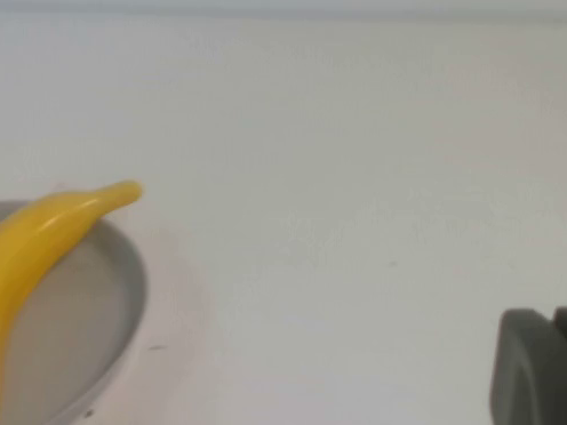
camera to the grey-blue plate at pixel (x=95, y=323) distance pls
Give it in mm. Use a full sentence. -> Seen from the camera, the grey-blue plate at pixel (x=95, y=323) lies at a depth of 367 mm.
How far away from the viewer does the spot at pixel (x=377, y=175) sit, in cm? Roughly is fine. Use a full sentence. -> The spot at pixel (x=377, y=175) has a depth from the camera of 47 cm.
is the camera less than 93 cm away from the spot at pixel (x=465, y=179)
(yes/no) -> yes
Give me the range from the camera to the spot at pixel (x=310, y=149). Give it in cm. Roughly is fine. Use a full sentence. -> The estimated depth of the spot at pixel (x=310, y=149) from the camera is 50 cm.
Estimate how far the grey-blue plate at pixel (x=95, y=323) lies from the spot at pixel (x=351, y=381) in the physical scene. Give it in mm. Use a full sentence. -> The segment joining the spot at pixel (x=351, y=381) and the grey-blue plate at pixel (x=95, y=323) has a length of 138 mm.
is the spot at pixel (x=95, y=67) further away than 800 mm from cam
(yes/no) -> no
